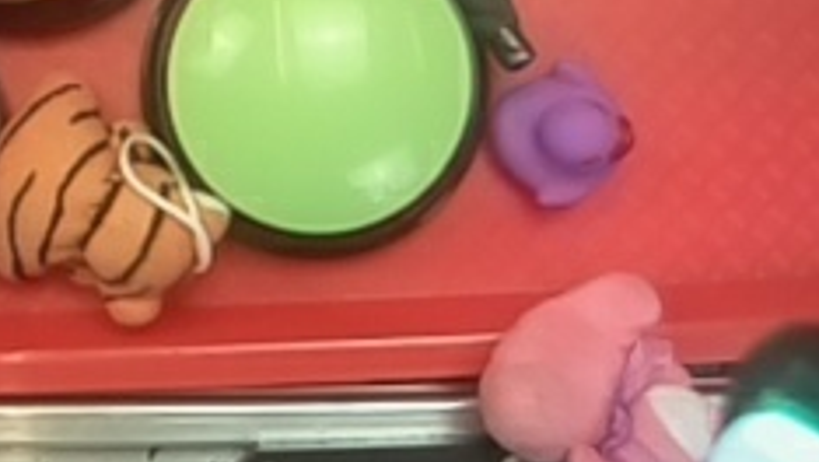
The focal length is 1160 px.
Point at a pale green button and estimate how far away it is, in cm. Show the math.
Pixel: (320, 75)
Edges: (180, 148), (455, 11)
Size in pixels = sqrt((455 - 180)**2 + (148 - 11)**2) = 307 px
True size ~ 7.4 cm
Depth = focal length * true size / size in pixels = 1160 * 7.4 / 307 = 28.0 cm
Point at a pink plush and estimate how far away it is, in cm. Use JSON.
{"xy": [589, 383], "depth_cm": 27.0}
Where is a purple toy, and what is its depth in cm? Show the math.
Pixel: (561, 134)
Edges: (511, 87), (605, 181)
Size in pixels = sqrt((605 - 511)**2 + (181 - 87)**2) = 133 px
True size ~ 3.3 cm
Depth = focal length * true size / size in pixels = 1160 * 3.3 / 133 = 28.8 cm
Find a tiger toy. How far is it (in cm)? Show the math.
Pixel: (96, 208)
Edges: (53, 275), (150, 134)
Size in pixels = sqrt((150 - 53)**2 + (275 - 134)**2) = 171 px
True size ~ 4.2 cm
Depth = focal length * true size / size in pixels = 1160 * 4.2 / 171 = 28.5 cm
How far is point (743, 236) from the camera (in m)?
0.297
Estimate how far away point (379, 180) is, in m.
0.275
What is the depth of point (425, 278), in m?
0.296
